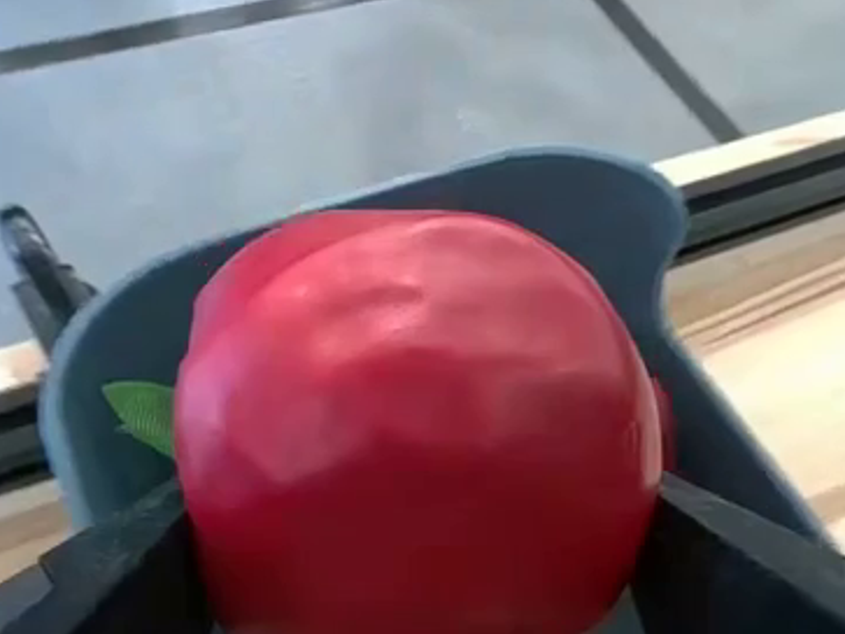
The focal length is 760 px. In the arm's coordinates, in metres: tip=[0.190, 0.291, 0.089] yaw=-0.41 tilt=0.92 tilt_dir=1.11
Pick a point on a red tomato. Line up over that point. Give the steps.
Red tomato: pixel (413, 444)
Where the gripper would land: (430, 506)
Offset right in the image ≈ -0.007 m
Offset up in the image ≈ -0.007 m (measured parallel to the ground, though from here the point appears above the landing spot)
Image right, in the arm's axes = (cos(yaw), sin(yaw)) = (cos(-0.41), sin(-0.41)) = (0.917, -0.399)
Image up, in the arm's axes = (-sin(yaw), cos(yaw)) = (0.399, 0.917)
Move = offset right × image right + offset up × image up = -0.007 × (0.917, -0.399) + (-0.007) × (0.399, 0.917) = (-0.009, -0.004) m
Target = tip + move = (0.190, 0.291) + (-0.009, -0.004) = (0.181, 0.287) m
Length of the move = √((-0.009)² + (-0.004)²) = 0.010 m
Lined up already (within 0.02 m)? 0.010 < 0.02, so yes
